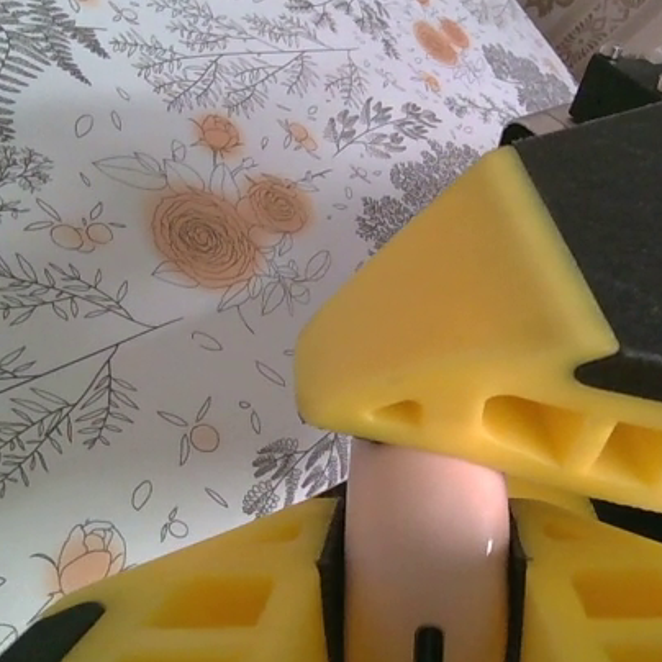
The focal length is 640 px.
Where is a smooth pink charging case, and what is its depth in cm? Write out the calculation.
Location: (425, 533)
Endpoints: (346, 563), (507, 563)
Apparent size = 507 - 346 = 161 px
Real size ≈ 1.8 cm
Distance from the camera = focal length · real size / apparent size = 640 · 1.8 / 161 = 7.2 cm
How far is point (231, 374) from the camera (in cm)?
21.4
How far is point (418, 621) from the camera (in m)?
0.069
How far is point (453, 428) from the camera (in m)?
0.070
